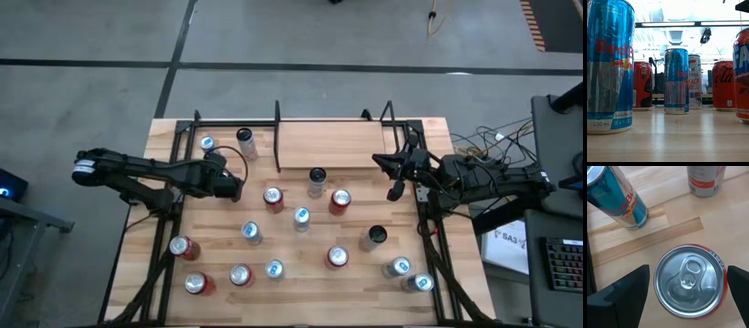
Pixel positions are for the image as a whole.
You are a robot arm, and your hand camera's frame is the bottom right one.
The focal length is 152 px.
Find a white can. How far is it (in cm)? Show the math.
Pixel: (705, 176)
Edge pixels: (687, 178), (723, 178)
Size in pixels = 723 − 687 = 36 px
True size ≈ 5.2 cm
Depth = focal length × true size ÷ size in pixels = 152 × 5.2 ÷ 36 = 22.0 cm
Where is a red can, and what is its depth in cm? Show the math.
Pixel: (690, 280)
Edge pixels: (688, 244), (693, 318)
Size in pixels = √((693 − 688)² + (318 − 244)²) = 74 px
True size ≈ 5.8 cm
Depth = focal length × true size ÷ size in pixels = 152 × 5.8 ÷ 74 = 11.9 cm
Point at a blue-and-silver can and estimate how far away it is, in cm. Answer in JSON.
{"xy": [604, 191], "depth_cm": 15.3}
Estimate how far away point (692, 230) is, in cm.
25.2
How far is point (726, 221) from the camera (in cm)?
24.6
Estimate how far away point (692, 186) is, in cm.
24.0
